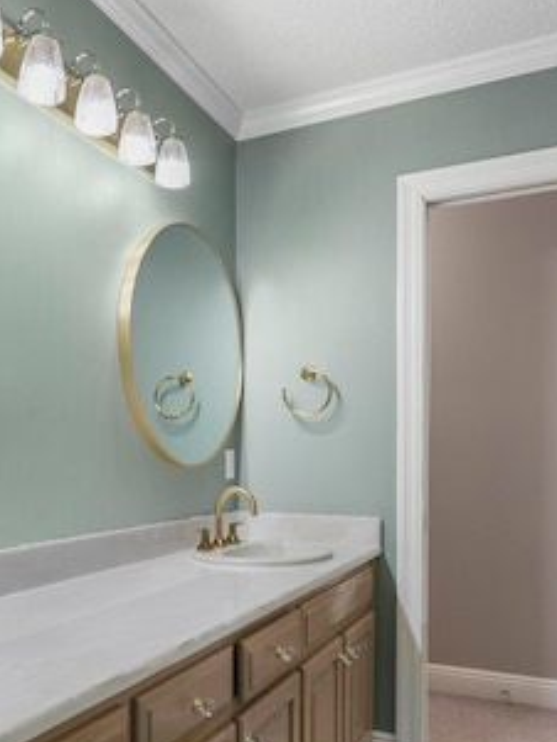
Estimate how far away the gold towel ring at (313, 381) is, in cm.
254.5
